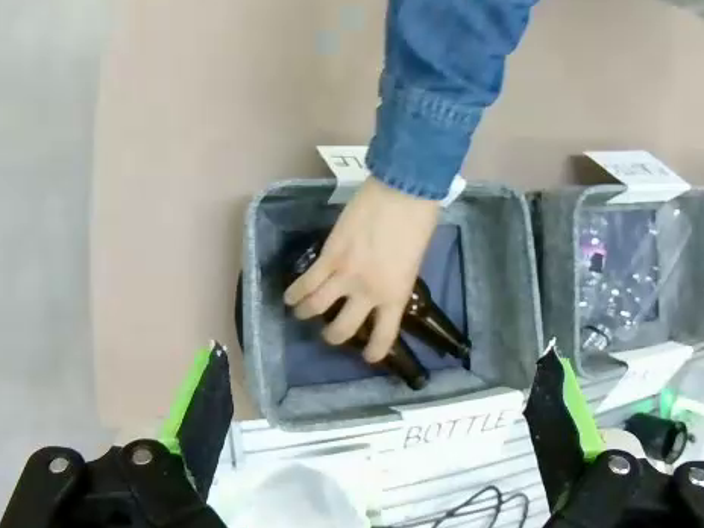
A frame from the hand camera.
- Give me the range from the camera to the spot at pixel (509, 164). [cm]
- The camera depth at the spot at pixel (509, 164) is 65.5 centimetres.
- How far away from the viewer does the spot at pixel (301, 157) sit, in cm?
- The distance between the lens and the spot at pixel (301, 157) is 57.2 centimetres.
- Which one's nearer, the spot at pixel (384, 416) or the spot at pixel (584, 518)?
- Looking at the spot at pixel (384, 416) and the spot at pixel (584, 518), what sits nearer the lens is the spot at pixel (584, 518).
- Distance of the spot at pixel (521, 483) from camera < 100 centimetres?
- yes
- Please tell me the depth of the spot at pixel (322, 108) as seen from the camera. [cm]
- The distance between the lens and the spot at pixel (322, 108) is 58.0 centimetres.
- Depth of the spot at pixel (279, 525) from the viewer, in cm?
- The spot at pixel (279, 525) sits 60.7 centimetres from the camera.
